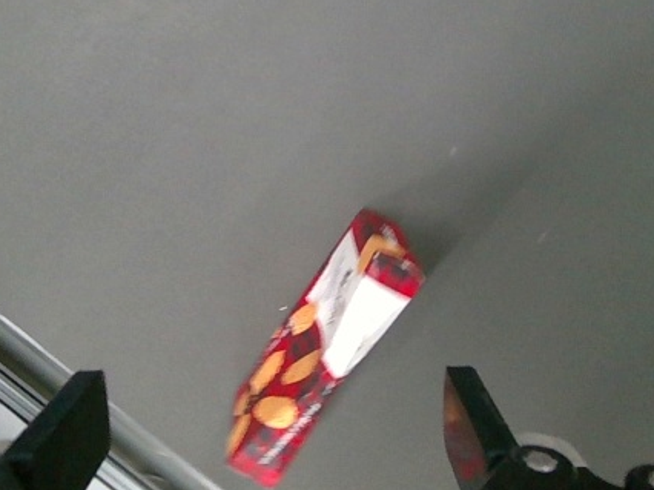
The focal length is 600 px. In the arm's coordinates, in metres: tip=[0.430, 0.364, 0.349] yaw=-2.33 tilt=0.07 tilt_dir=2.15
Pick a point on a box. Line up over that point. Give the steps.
Box: at (370, 274)
Spot straight below the gripper: (305, 153)
Gap right in the picture ≈ 0.047 m
Gap up in the picture ≈ -0.066 m
Picture right, in the arm's axes = (cos(yaw), sin(yaw)) = (cos(-2.33), sin(-2.33)) = (-0.688, -0.725)
Picture up, in the arm's axes = (-sin(yaw), cos(yaw)) = (0.725, -0.688)
Move = gap right × picture right + gap up × picture up = 0.047 × (-0.688, -0.725) + (-0.066) × (0.725, -0.688) = (-0.080, 0.011) m
New position = tip + move = (0.430, 0.364) + (-0.080, 0.011) = (0.350, 0.375) m
Distance to move = √((-0.080)² + 0.011²) = 0.081 m
Lined up before moving (within 0.02 m)? 0.081 ≥ 0.02, so no
